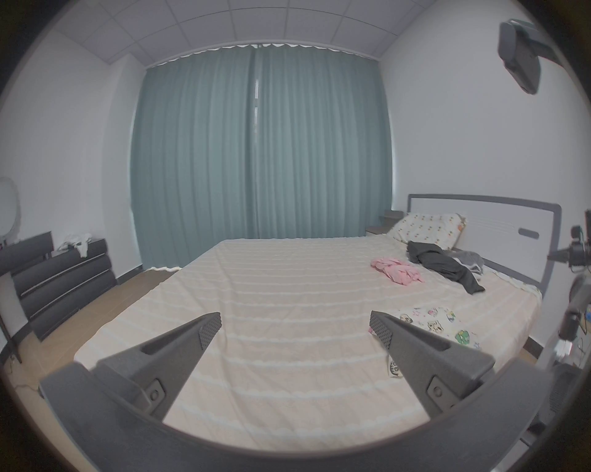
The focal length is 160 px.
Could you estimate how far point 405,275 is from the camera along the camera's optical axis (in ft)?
1.999

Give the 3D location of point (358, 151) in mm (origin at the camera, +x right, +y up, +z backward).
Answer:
(737, 981, -1650)

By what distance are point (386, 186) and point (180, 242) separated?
2.596 m

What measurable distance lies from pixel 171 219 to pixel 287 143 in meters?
1.549

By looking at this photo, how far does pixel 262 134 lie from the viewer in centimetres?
148.0

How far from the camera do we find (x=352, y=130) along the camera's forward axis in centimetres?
158.5

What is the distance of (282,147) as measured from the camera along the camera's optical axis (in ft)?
5.050

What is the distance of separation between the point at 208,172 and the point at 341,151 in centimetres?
146.4

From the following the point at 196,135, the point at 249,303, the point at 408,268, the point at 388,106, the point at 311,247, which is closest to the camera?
the point at 249,303

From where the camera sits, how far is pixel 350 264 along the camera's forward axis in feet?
2.880

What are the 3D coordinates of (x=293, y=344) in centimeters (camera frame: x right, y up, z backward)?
(-0.5, -27.7, -36.2)

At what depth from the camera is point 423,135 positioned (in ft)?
3.780

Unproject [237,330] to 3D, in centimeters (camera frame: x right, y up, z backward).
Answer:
(-16.5, -27.1, -40.5)

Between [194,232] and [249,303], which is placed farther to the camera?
[194,232]

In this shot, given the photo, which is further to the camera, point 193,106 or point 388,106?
point 388,106

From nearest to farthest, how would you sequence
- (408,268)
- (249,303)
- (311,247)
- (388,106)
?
(249,303)
(408,268)
(311,247)
(388,106)

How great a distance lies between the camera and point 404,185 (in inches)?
62.57

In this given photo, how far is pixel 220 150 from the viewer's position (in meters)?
1.463

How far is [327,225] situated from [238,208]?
3.306 feet

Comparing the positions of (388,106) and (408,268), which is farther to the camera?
(388,106)

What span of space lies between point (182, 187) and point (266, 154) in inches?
39.06

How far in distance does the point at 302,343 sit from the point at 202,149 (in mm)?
1909

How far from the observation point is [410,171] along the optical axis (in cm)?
145.6
